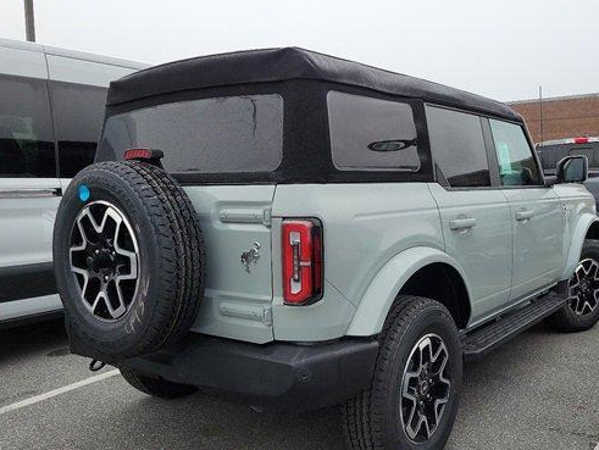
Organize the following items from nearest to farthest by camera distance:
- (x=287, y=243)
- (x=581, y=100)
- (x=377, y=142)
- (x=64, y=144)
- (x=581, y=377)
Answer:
1. (x=287, y=243)
2. (x=377, y=142)
3. (x=581, y=377)
4. (x=64, y=144)
5. (x=581, y=100)

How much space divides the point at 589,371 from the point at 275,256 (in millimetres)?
2898

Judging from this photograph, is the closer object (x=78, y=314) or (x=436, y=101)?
(x=78, y=314)

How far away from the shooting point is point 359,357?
89.7 inches

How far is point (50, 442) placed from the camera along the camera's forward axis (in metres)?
3.13

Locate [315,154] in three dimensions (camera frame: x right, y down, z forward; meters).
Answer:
(0.07, -0.29, 2.33)

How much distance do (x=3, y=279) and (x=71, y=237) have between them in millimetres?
2175

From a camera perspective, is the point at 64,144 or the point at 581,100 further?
the point at 581,100

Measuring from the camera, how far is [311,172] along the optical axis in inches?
90.6

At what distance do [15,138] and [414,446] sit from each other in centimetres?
382

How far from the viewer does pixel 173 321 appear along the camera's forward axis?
2264mm

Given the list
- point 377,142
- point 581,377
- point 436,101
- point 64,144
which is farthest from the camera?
point 64,144

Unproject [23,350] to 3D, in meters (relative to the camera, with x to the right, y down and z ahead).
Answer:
(-2.41, 1.10, 4.93)

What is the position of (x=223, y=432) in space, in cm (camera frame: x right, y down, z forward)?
(-43, 119, 315)

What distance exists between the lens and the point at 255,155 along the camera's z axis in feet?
8.00

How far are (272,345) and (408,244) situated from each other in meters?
0.82

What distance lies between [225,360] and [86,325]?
646 millimetres

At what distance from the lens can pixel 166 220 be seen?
224cm

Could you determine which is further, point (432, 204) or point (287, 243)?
point (432, 204)

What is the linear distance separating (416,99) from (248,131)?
1039 millimetres

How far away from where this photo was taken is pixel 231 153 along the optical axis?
8.29ft

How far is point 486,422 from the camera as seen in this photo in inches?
123

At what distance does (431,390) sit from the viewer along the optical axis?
276 cm
